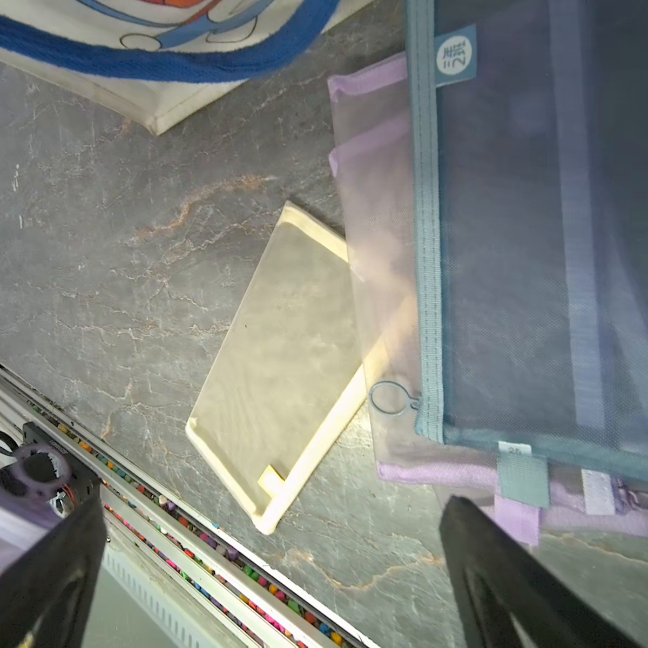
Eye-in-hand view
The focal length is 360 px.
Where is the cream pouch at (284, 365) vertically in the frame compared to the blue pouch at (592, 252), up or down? down
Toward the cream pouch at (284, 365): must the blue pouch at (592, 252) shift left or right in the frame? left
